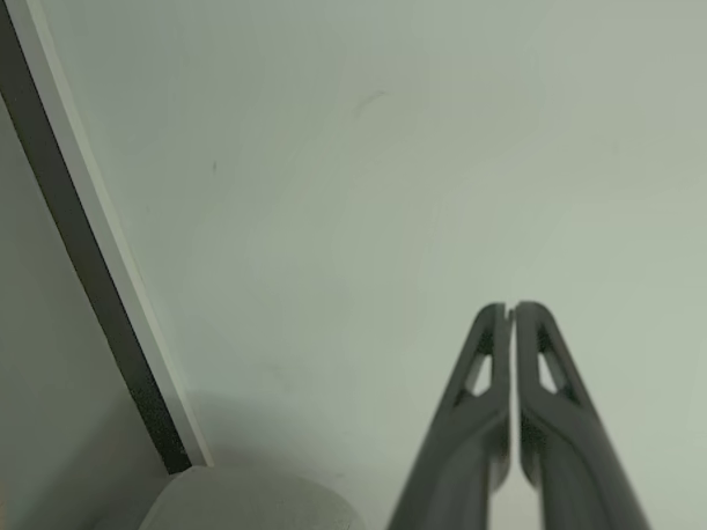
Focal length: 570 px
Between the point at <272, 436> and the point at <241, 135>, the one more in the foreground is the point at <241, 135>.
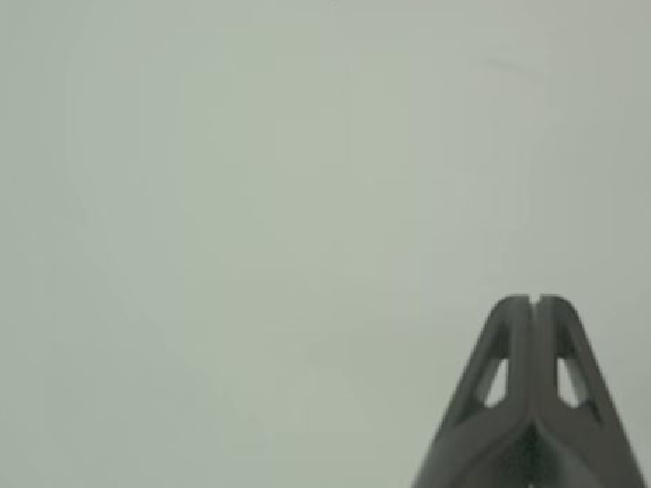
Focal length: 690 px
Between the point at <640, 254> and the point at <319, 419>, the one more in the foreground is the point at <640, 254>.
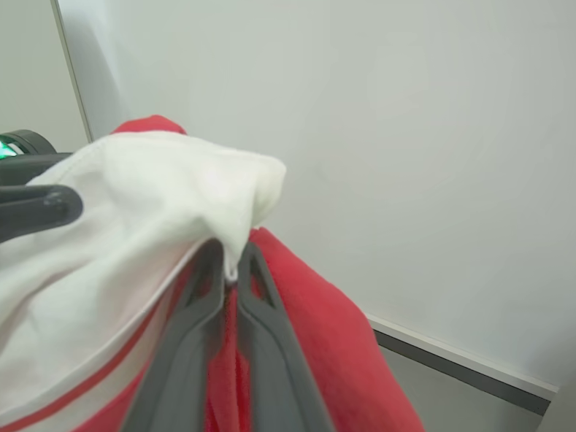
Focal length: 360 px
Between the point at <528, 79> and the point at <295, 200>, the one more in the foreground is the point at <528, 79>.
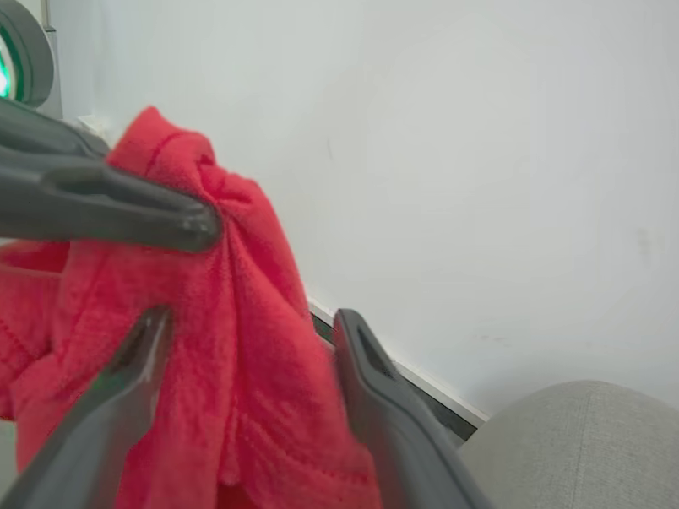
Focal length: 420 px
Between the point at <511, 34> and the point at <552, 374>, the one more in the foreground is the point at <511, 34>.
